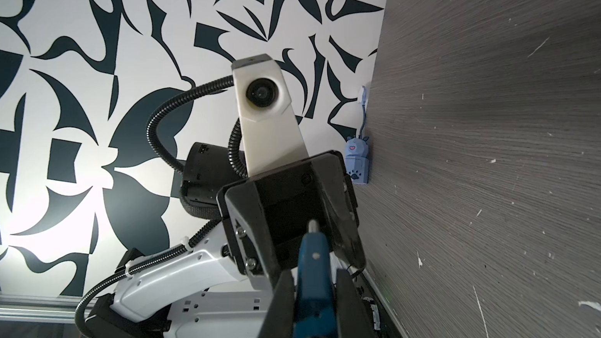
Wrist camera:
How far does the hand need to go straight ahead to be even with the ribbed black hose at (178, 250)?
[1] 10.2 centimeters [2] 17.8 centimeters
[2] 17.8 centimeters
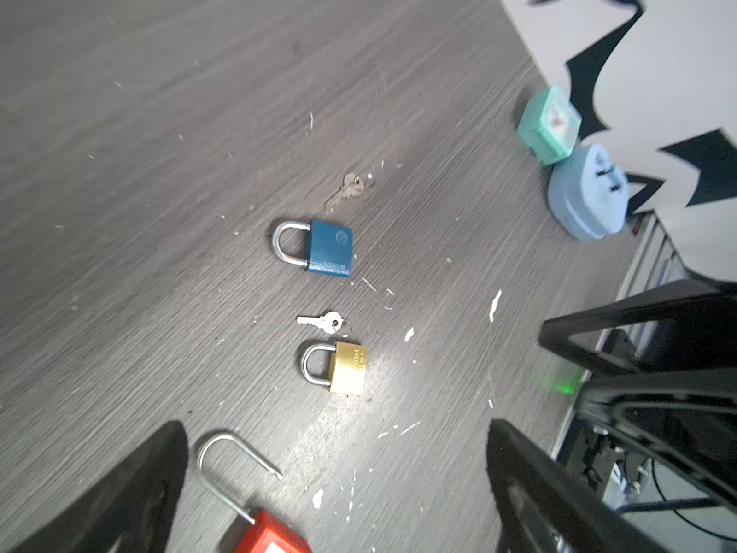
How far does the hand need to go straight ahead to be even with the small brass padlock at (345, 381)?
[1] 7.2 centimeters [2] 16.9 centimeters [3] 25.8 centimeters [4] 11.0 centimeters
[4] 11.0 centimeters
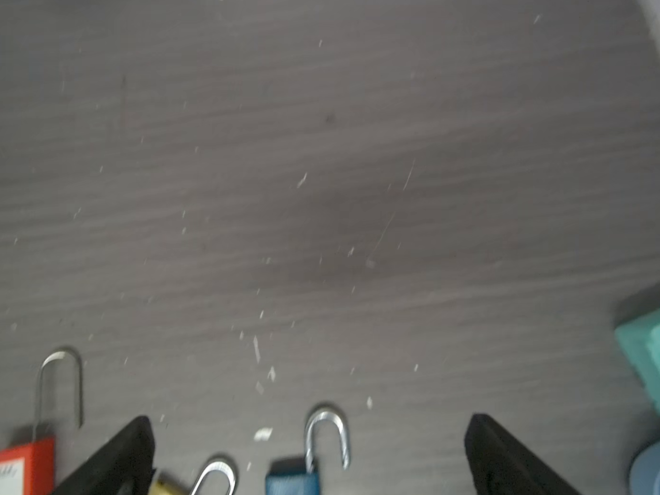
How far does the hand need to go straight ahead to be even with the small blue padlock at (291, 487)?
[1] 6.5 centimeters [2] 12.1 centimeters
[1] 6.5 centimeters
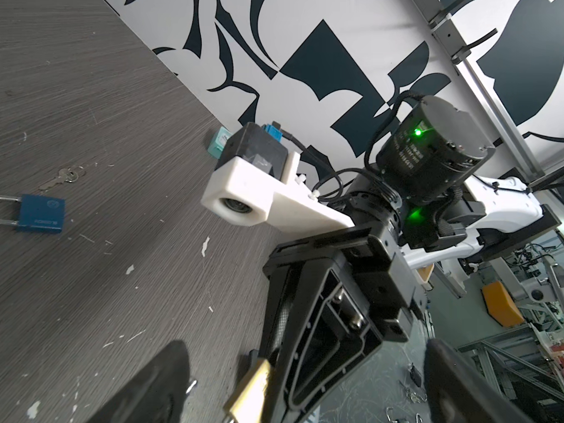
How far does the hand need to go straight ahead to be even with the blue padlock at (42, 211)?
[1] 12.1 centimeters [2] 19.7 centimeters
[2] 19.7 centimeters
